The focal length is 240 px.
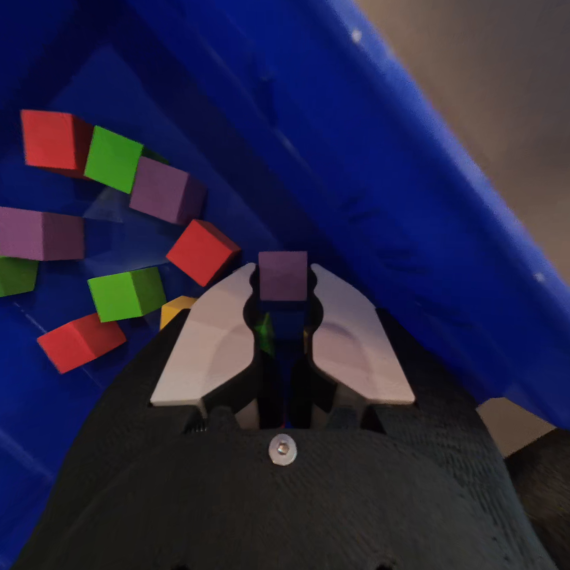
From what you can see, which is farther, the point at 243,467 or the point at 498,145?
the point at 498,145

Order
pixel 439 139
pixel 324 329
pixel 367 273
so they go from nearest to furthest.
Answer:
pixel 439 139 → pixel 324 329 → pixel 367 273

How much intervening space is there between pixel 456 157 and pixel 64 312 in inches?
8.59

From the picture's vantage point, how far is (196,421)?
0.205 ft

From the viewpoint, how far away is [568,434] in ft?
0.71

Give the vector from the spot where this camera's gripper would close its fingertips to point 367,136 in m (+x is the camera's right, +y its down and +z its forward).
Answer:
(0.019, -0.024, -0.090)

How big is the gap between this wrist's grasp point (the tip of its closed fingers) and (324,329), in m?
0.07

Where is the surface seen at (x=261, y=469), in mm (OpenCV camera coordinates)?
(-5, 36, 47)

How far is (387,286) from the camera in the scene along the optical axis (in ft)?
0.37

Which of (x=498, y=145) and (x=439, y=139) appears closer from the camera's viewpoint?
(x=439, y=139)

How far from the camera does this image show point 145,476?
0.05m

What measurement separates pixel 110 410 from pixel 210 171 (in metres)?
0.13

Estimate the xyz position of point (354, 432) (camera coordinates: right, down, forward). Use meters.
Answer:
(0.015, 0.032, 0.052)

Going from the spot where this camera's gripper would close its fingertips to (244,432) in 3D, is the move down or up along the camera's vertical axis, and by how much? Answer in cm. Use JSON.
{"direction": "down", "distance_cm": 4.2}

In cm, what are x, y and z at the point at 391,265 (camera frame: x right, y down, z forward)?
(4.1, -0.8, 9.3)

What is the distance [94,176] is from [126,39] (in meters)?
0.08

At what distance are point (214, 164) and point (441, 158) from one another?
0.420 feet

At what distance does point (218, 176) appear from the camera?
0.464ft

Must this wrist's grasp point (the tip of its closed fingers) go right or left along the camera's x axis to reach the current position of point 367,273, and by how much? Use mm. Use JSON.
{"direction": "right", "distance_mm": 46}

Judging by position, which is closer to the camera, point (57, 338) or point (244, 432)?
point (244, 432)

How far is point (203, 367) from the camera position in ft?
0.23

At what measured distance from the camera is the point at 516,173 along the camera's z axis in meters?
0.14

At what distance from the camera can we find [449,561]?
3.7 cm

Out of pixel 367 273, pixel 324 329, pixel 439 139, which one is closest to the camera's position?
pixel 439 139

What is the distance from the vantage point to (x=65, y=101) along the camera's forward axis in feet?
0.45

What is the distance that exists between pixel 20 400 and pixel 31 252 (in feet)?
0.27

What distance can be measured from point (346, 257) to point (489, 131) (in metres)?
0.10
